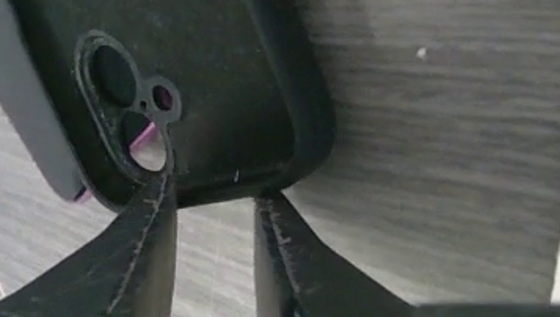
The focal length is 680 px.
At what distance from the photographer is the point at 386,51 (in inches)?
4.87

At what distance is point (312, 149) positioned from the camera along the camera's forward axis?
0.436 feet

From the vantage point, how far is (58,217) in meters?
0.23

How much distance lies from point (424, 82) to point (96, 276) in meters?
0.07

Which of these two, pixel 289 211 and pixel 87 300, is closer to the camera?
pixel 87 300

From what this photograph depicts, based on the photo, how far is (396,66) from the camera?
12.4 cm

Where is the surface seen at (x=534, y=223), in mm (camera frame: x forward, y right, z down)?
(119, 43, 11)

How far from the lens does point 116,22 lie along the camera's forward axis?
153mm

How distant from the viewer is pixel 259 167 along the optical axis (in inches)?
5.57

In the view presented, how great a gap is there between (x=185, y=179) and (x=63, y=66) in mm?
47

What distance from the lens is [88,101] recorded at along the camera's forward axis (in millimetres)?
169

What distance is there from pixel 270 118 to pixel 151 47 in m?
0.04

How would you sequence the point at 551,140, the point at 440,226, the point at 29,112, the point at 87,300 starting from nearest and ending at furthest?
the point at 87,300 < the point at 551,140 < the point at 440,226 < the point at 29,112

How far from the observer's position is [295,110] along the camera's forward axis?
0.13 m

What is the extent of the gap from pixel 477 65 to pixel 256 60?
0.04 meters

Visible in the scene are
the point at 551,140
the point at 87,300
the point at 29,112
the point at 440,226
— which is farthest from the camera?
the point at 29,112

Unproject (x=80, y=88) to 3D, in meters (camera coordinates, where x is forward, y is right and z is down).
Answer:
(0.169, -0.051, -0.018)

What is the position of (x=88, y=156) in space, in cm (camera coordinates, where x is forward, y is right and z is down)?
(17.5, -5.0, -0.1)

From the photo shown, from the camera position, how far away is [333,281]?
0.303 ft

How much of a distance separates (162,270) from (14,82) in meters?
0.11

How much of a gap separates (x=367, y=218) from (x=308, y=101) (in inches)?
1.15

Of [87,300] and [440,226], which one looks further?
[440,226]

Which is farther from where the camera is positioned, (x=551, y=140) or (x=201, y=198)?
(x=201, y=198)
